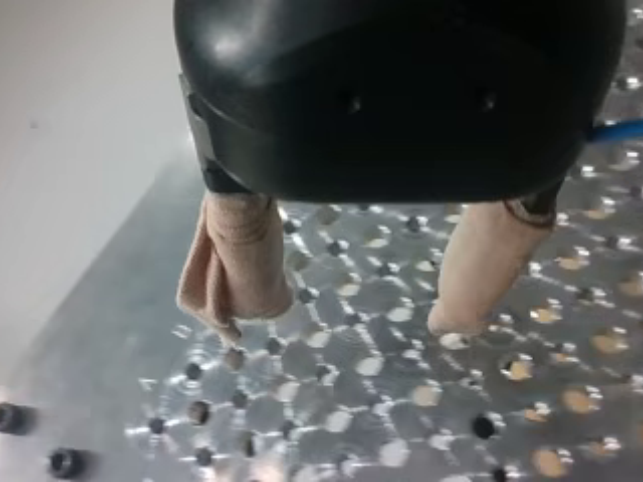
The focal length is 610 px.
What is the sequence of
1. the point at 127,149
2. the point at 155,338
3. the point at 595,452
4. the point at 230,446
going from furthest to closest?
the point at 127,149, the point at 155,338, the point at 230,446, the point at 595,452

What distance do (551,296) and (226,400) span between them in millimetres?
110

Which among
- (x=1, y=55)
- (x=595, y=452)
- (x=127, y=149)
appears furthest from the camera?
(x=1, y=55)

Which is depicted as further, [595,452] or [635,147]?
[635,147]

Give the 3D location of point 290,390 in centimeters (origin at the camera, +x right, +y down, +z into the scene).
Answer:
(-1.0, 4.8, 19.6)

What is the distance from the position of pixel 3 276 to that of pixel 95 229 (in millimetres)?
185

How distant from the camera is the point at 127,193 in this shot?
1.128 m

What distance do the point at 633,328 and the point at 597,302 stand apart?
1.2cm

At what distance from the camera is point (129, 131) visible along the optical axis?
1191mm

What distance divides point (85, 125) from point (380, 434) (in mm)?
1178

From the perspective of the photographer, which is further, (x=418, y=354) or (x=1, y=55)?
(x=1, y=55)

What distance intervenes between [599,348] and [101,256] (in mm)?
177

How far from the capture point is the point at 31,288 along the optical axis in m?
1.086

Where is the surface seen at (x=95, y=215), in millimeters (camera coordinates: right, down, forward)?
(-411, -45, 1122)

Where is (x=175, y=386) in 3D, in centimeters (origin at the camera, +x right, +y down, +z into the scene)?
(-4.9, 4.9, 20.4)

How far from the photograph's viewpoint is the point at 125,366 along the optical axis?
0.211 meters

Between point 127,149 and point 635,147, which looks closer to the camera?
point 635,147

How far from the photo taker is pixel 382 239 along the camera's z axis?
212 mm

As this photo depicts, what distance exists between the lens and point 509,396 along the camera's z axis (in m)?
0.181

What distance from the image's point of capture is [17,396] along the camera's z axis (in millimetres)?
215

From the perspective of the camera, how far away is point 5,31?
1.395 m

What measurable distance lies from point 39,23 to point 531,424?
148.8 cm

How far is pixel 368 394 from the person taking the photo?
0.190m
